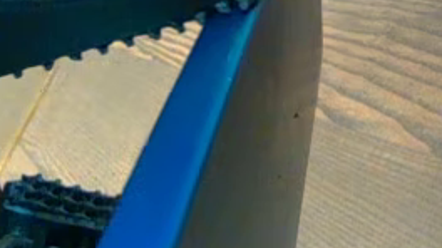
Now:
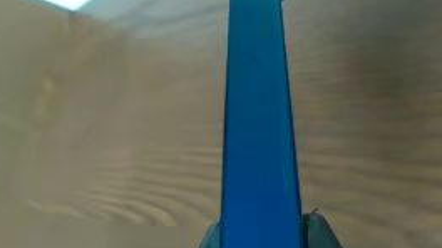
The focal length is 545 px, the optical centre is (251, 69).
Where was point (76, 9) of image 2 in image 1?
out of view
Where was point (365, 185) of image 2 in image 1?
out of view
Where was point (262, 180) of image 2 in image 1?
on the gripper
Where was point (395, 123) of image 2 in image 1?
out of view
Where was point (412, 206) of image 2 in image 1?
out of view
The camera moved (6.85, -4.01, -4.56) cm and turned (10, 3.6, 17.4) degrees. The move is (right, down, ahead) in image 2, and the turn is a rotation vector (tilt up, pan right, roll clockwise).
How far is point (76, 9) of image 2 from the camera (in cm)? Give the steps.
Match in image 1: out of view, so can't triangulate
Depth ~ 98.2 cm
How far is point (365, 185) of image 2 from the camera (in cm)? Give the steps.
Match in image 1: out of view, so can't triangulate
Depth ~ 32.7 cm
